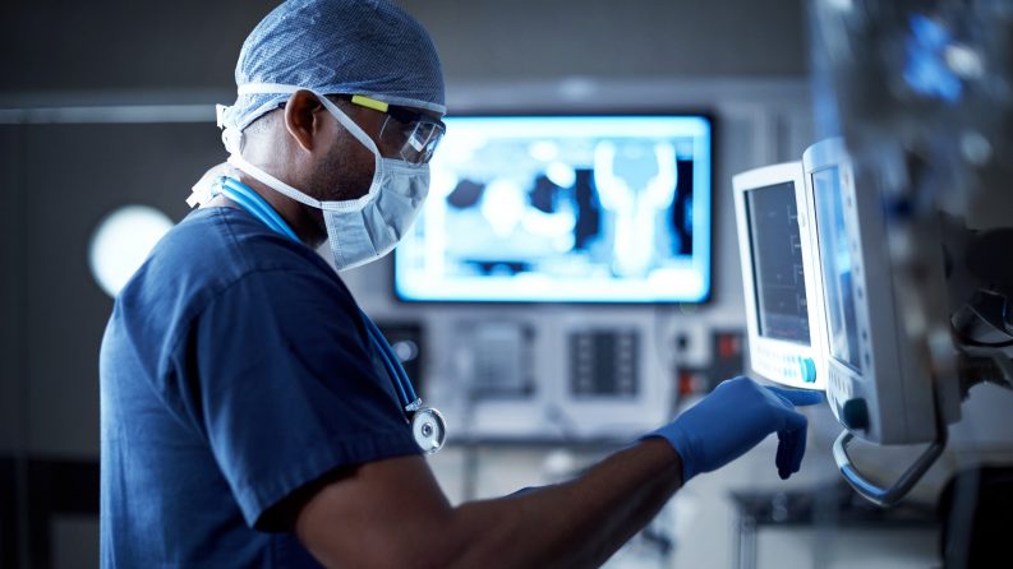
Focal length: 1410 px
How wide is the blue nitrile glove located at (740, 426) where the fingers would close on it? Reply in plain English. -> Roughly 0.11m.
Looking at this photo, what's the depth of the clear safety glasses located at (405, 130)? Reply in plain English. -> Roughly 1.45m.
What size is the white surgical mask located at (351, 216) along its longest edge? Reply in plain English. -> Roughly 0.24m at its longest.
